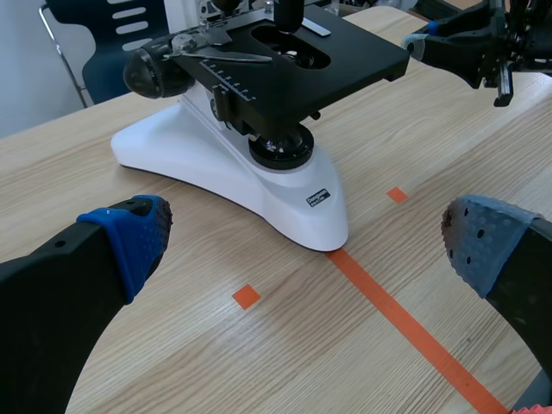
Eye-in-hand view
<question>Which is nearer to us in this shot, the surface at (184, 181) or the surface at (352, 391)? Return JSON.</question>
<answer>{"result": "surface at (352, 391)"}</answer>
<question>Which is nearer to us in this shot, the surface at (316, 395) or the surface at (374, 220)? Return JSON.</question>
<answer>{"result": "surface at (316, 395)"}</answer>
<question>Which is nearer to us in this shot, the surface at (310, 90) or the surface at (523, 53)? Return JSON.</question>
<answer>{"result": "surface at (310, 90)"}</answer>
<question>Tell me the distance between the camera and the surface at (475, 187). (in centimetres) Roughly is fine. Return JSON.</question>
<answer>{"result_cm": 42}</answer>
